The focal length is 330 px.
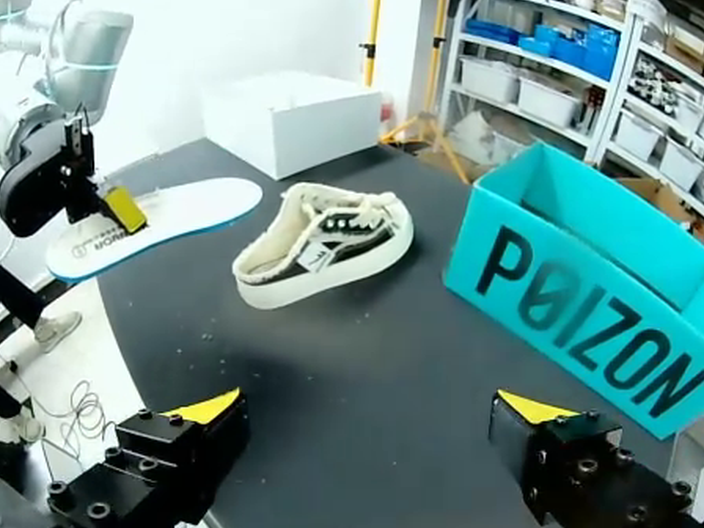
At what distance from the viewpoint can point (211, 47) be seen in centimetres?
131.2

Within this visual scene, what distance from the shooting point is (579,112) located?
1.62m

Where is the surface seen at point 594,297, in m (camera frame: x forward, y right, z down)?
(0.272, 0.247, 0.031)

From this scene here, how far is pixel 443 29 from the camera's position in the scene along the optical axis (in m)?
1.72

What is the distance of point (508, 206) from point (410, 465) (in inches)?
10.75

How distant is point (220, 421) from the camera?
0.276 ft

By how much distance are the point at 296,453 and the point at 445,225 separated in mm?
418

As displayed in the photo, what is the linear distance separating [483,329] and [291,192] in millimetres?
296

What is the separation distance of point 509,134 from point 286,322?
7.852 feet

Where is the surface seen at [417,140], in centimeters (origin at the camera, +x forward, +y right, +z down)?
(237.8, 48.4, -94.5)

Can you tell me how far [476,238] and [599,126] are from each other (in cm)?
193.9

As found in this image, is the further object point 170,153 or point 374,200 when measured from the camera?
point 170,153

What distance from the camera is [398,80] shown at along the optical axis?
6.996 feet

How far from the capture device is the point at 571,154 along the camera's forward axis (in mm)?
1858

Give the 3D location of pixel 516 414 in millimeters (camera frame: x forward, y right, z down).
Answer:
(83, 49, 45)

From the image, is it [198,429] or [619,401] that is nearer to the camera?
[198,429]

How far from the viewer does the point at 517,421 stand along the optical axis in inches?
3.23

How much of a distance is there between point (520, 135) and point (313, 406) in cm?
244.1

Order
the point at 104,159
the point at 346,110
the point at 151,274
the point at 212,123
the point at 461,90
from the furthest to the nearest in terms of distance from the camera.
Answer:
the point at 461,90 → the point at 104,159 → the point at 212,123 → the point at 346,110 → the point at 151,274

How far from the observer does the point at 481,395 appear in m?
0.32

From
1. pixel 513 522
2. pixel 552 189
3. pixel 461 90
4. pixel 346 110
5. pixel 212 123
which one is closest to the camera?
pixel 513 522

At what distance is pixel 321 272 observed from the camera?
1.314 feet

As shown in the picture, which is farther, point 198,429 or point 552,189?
point 552,189
